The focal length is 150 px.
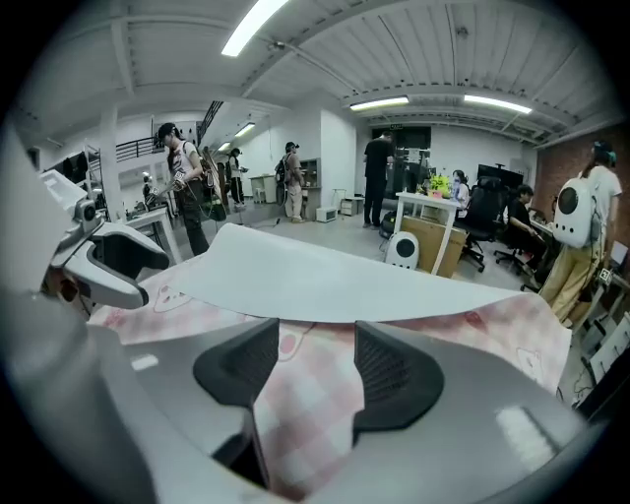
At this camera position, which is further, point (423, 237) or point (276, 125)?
point (276, 125)

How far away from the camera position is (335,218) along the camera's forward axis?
316.3cm

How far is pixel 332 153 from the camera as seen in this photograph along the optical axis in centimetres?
284.8

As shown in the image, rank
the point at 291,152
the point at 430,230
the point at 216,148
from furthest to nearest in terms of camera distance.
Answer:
1. the point at 216,148
2. the point at 291,152
3. the point at 430,230

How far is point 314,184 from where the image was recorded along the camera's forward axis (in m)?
2.931

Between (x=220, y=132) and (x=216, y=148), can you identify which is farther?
(x=216, y=148)

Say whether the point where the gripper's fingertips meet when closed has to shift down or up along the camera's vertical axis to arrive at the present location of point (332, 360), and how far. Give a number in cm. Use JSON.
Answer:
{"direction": "down", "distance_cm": 5.0}

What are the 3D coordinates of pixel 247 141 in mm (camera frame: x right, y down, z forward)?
(-2430, -3637, 4163)

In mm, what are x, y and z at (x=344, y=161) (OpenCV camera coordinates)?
(615, -2034, 3226)

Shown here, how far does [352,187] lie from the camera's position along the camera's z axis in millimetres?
3832

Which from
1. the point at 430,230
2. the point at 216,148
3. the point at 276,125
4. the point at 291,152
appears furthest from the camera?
the point at 216,148

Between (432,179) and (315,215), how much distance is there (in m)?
2.204

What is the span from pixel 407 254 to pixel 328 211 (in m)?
1.925

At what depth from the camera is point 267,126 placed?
133.02 inches

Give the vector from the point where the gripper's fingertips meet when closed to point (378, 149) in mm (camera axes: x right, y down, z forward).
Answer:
(905, -1514, 1777)

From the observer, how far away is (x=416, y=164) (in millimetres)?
3447

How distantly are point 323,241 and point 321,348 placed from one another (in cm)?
200.4

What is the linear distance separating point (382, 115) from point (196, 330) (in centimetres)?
481.1

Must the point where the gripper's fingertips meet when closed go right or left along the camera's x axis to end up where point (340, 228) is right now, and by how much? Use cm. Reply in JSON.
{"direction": "right", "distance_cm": 39.8}

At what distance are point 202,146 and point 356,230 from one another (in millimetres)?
6807

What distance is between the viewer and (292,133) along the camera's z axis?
289.7 centimetres

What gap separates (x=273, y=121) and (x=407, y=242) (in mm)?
4341

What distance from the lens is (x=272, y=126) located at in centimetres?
326.6

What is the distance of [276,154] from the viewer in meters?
3.492

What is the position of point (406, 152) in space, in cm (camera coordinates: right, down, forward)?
(254.4, -275.4, 348.6)

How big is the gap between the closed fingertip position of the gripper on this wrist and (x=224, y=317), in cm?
12.5

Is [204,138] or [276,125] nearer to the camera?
[276,125]
